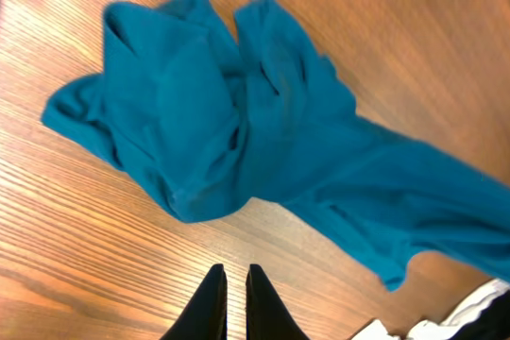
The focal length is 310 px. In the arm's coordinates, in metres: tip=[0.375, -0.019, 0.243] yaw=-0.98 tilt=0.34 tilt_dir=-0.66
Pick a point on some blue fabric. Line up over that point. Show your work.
Blue fabric: pixel (214, 114)
Spot straight below the gripper: (164, 128)
Gap right in the picture ≈ 0.050 m
Gap up in the picture ≈ 0.011 m
Picture right, in the arm's axes = (cos(yaw), sin(yaw)) = (cos(-0.98), sin(-0.98)) = (0.557, -0.830)
Picture up, in the arm's axes = (-sin(yaw), cos(yaw)) = (0.830, 0.557)
Move = gap right × picture right + gap up × picture up = 0.050 × (0.557, -0.830) + 0.011 × (0.830, 0.557) = (0.037, -0.035) m
New position = tip + move = (0.375, -0.019) + (0.037, -0.035) = (0.412, -0.054) m
Distance to move = √(0.037² + (-0.035)²) = 0.051 m
Already lined up (within 0.02 m)? 0.051 ≥ 0.02, so no
